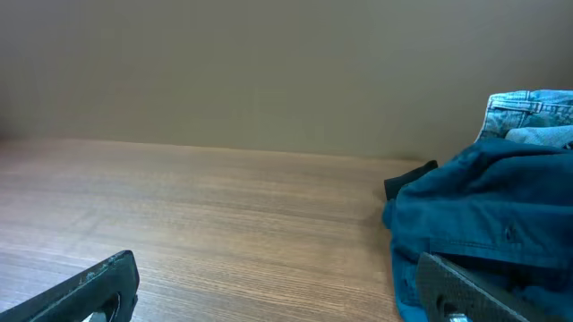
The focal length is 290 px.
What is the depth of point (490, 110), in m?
0.367
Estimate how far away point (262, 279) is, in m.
0.326
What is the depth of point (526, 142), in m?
0.325
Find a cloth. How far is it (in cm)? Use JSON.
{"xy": [524, 108], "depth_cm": 34.7}
